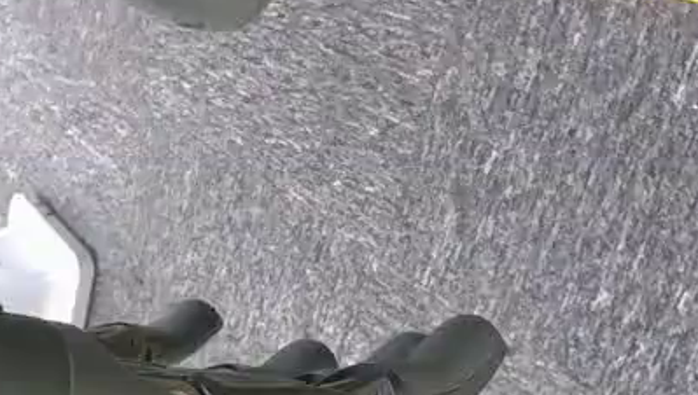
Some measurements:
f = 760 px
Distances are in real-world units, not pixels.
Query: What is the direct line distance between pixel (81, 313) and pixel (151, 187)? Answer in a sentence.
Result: The actual distance between pixel (81, 313) and pixel (151, 187) is close to 12.7 in.
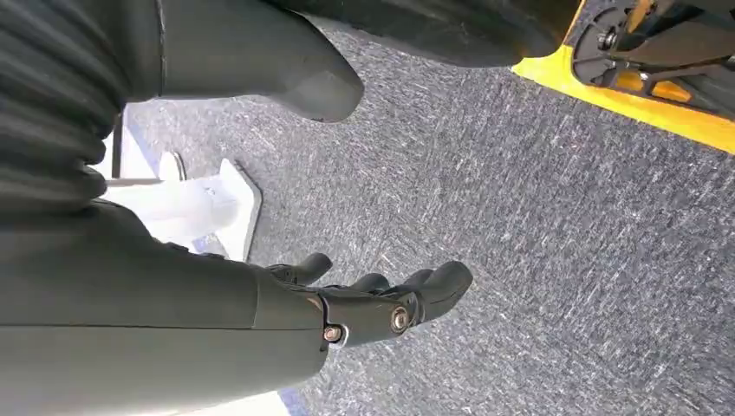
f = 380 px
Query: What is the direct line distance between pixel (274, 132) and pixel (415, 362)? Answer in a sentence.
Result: The actual distance between pixel (274, 132) and pixel (415, 362) is close to 33.9 in.
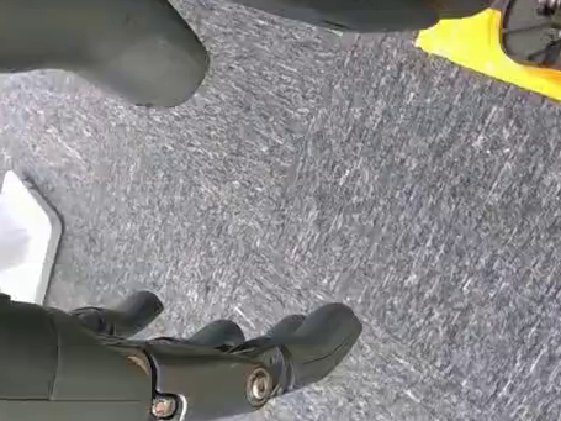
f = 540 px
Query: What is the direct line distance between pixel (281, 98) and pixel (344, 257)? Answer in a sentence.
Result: The actual distance between pixel (281, 98) and pixel (344, 257) is close to 10.4 in.
